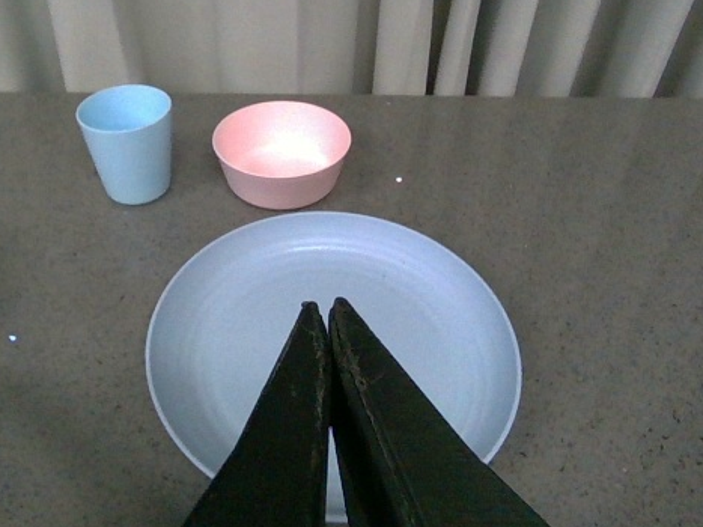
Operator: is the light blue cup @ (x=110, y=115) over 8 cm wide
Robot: no
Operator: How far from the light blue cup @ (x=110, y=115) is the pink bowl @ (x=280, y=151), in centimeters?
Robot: 15.9 cm
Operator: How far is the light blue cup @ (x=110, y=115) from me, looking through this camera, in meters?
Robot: 0.518 m
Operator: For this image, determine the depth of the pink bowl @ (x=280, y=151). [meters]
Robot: 0.571 m
